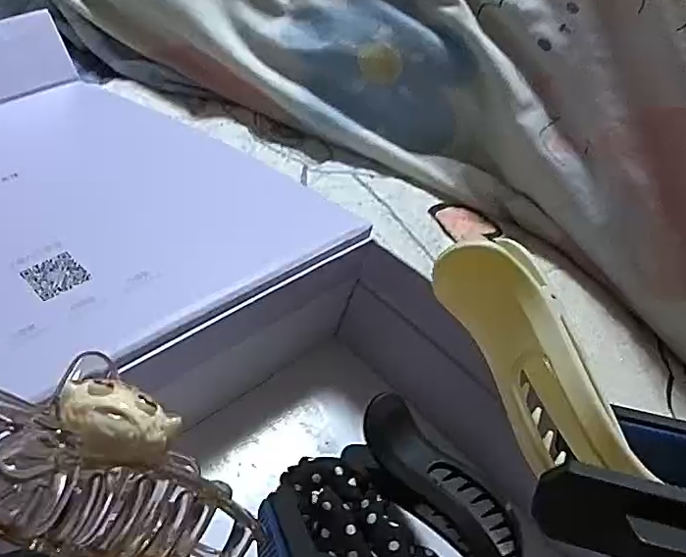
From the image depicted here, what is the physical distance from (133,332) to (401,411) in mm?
91

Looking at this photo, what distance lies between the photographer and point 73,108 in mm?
294

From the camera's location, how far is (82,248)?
191 millimetres

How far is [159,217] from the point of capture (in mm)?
214

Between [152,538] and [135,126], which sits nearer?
[152,538]

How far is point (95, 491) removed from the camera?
7.8 cm

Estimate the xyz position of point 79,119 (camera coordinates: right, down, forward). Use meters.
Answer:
(-0.130, -0.086, 0.282)

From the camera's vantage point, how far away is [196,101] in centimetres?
39.3

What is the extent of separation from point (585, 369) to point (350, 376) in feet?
0.44

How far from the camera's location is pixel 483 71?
0.37 m

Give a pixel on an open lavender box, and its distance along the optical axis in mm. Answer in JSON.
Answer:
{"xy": [49, 266], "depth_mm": 181}

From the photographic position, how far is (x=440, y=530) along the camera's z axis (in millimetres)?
184

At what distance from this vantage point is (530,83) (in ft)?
1.22

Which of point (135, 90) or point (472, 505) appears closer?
point (472, 505)

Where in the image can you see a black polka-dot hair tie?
(373, 550)

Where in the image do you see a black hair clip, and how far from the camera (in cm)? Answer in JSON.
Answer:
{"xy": [451, 511], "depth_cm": 17.8}

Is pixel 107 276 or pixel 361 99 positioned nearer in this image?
pixel 107 276

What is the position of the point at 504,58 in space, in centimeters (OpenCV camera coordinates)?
(11.3, -14.3, 37.1)

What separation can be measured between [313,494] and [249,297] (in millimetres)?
66

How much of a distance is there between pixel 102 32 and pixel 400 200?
0.821 feet
